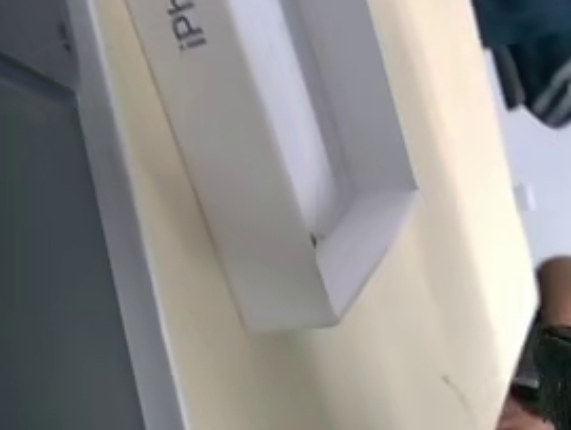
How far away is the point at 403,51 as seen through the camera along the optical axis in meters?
0.392

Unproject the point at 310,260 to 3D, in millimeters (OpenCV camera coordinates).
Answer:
(6, 12, 221)

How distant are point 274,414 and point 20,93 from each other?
163mm

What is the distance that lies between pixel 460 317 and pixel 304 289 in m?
0.217

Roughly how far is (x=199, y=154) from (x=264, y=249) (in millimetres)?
31

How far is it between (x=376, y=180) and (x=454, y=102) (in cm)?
17.8

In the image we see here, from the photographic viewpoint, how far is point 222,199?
0.220m

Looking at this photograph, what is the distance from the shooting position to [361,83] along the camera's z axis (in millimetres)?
300

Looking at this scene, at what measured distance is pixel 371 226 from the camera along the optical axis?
0.286 meters

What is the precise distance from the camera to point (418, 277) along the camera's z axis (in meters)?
0.369

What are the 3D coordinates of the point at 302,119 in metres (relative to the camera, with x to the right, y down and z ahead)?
(0.005, -0.030, 0.274)

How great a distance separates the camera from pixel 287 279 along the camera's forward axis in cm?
22.4

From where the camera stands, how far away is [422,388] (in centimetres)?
35.3

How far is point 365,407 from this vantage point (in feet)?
0.968

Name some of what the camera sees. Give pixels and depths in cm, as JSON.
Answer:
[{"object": "lid", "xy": [234, 47], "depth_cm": 20.6}]
